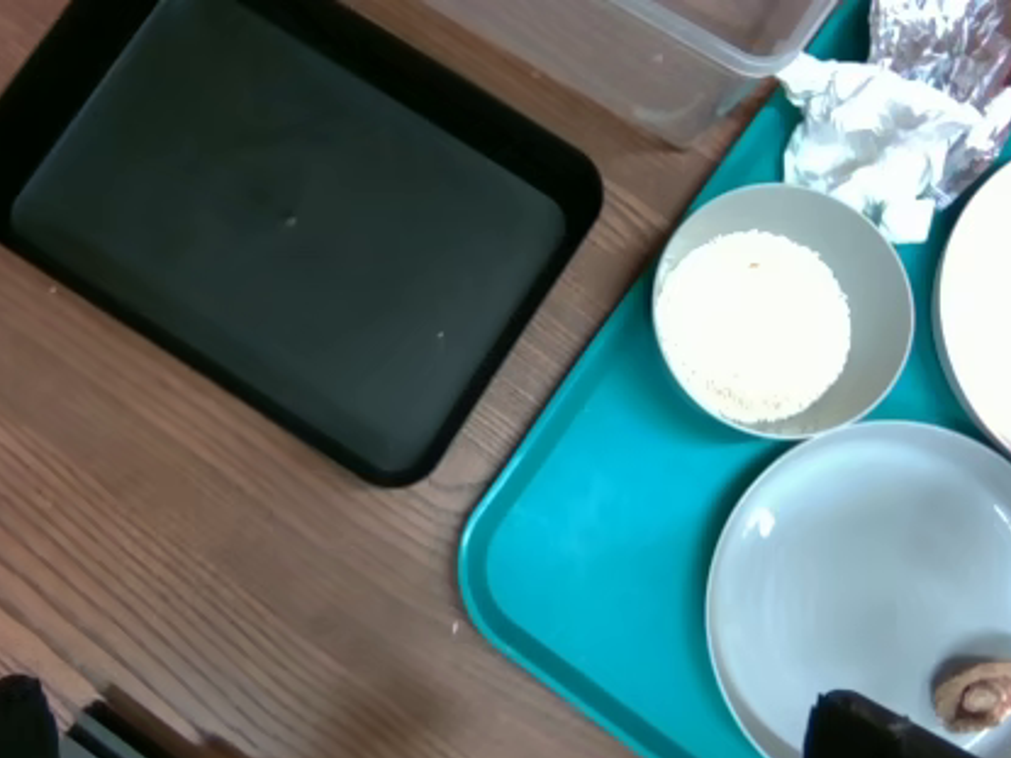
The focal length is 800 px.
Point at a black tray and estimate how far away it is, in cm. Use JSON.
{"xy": [247, 171], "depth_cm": 41.0}
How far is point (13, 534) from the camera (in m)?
0.393
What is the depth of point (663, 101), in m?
0.377
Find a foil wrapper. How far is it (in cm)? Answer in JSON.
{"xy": [907, 113], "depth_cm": 37.4}
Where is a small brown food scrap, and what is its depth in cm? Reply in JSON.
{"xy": [995, 690], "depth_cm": 37.3}
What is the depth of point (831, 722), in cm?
9.1
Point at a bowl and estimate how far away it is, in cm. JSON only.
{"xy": [778, 208], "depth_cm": 37.9}
